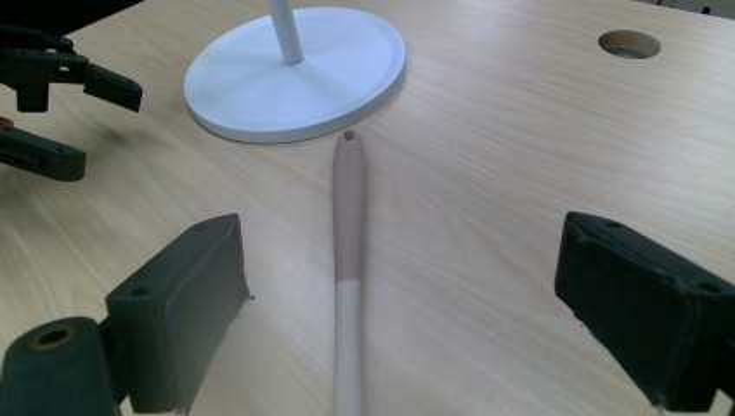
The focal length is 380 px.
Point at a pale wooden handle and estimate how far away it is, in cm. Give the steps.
Location: (347, 169)
Edge pixels: (333, 206), (364, 206)
Apparent span = 364 - 333 = 31 px
Physical span ≈ 2.0 cm
Distance from the camera = focal length * physical span / apparent span = 380 * 2.0 / 31 = 24.5 cm
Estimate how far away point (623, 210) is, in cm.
22.9
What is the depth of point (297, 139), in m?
0.295
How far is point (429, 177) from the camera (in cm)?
26.1
